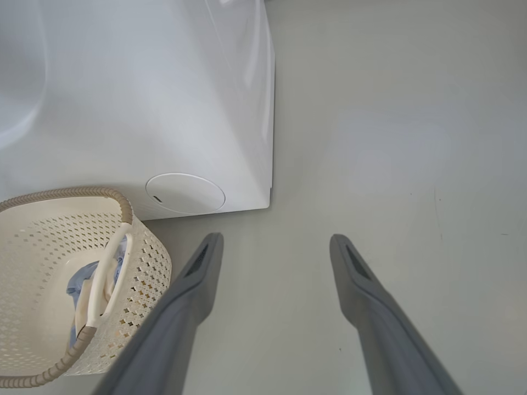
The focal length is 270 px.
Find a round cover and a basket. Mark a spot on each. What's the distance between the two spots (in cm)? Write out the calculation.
Round cover: pixel (185, 193), depth ≈ 36.2 cm
Basket: pixel (15, 307), depth ≈ 39.2 cm
Offset in the image plane ≈ 33.0 cm
Depth offset = 39.2 - 36.2 = 3.0 cm
Total distance = sqrt(offset in the image plane^2 + depth offset^2) = sqrt(33.0^2 + 3.0^2) = 33.1 cm
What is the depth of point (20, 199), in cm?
36.4
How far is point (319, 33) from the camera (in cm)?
62.8
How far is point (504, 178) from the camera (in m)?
0.353
